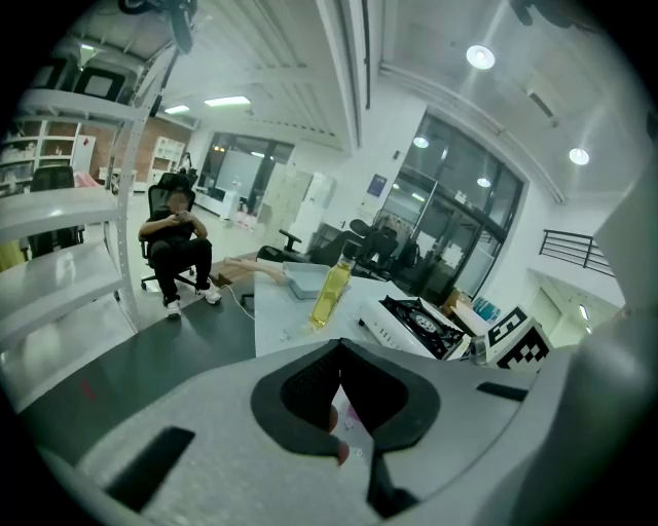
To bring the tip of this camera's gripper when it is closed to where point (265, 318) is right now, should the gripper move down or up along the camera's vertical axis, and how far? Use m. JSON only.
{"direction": "down", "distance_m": 0.058}

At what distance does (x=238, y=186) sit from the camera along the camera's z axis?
11.083 feet

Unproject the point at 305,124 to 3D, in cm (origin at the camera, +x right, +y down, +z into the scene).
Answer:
(-65.6, -302.7, 266.9)

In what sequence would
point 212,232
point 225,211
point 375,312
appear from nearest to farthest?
point 375,312
point 212,232
point 225,211

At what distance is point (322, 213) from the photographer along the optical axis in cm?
298.8

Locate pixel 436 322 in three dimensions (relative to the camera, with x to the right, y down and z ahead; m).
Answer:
(0.305, 0.176, 0.412)

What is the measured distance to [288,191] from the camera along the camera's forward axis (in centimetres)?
293.1

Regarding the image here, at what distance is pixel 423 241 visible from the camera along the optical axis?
3388mm

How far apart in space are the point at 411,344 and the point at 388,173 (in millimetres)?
3559

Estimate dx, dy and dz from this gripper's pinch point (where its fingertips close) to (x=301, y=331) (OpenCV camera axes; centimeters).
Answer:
(-8.0, 8.6, 19.5)

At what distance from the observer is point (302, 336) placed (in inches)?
11.56

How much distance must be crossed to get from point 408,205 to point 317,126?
2646 mm

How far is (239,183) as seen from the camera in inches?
132.03

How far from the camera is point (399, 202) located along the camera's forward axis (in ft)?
10.570

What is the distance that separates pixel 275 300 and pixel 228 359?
2.736 ft

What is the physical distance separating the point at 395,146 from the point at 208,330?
4.215 meters

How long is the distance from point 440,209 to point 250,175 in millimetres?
4935

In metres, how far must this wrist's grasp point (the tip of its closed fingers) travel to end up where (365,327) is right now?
0.328

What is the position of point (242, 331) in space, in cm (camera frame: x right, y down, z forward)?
(-69.4, 49.6, 99.7)

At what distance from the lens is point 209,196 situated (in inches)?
144.41

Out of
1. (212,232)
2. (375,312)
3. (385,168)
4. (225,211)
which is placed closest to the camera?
(375,312)

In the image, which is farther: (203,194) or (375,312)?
(203,194)

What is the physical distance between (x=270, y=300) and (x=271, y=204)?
3.218 meters

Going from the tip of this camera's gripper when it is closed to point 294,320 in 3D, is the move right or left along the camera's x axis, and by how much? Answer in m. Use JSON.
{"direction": "left", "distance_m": 0.100}

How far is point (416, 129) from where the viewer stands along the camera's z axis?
263.3 centimetres

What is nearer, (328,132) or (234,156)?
(328,132)

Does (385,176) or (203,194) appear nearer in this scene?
(385,176)
